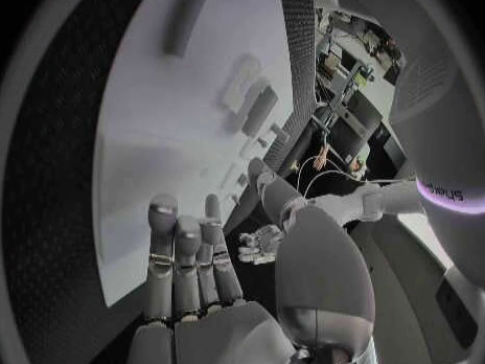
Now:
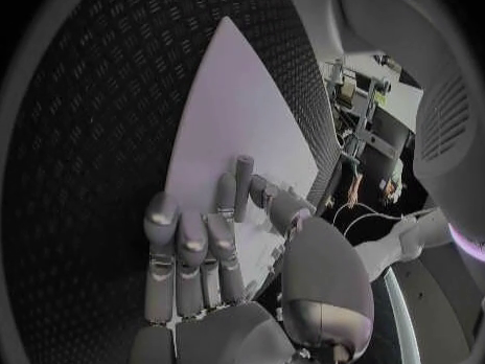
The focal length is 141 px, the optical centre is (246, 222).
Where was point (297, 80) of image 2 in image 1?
out of view
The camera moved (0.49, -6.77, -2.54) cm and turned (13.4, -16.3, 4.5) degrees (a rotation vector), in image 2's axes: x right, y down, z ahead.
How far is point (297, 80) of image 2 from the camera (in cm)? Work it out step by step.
Same point in image 1: out of view, so can't triangulate
Depth by eye: about 12.5 cm
